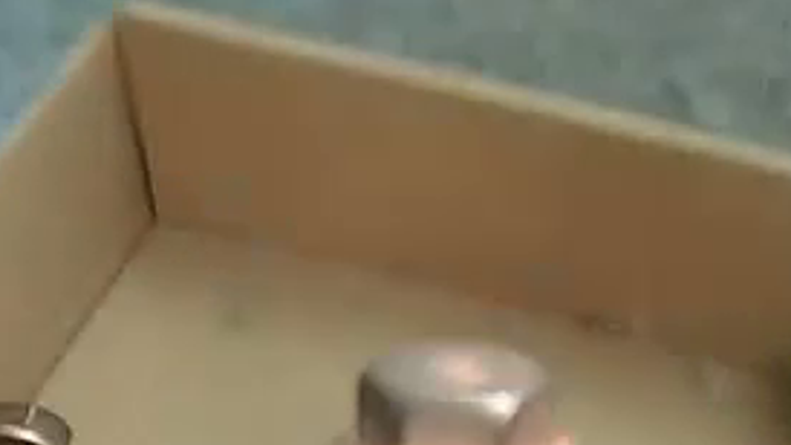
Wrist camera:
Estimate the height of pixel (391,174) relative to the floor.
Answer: 3.2 cm.
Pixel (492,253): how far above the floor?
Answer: 1.8 cm.
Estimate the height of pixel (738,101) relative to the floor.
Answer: 0.0 cm.
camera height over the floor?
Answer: 19.6 cm.
